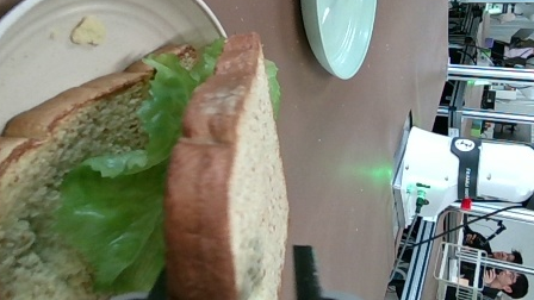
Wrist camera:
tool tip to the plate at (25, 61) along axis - 31 mm
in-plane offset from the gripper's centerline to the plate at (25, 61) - Left: 91 mm and up: 74 mm
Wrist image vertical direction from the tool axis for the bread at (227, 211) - Up
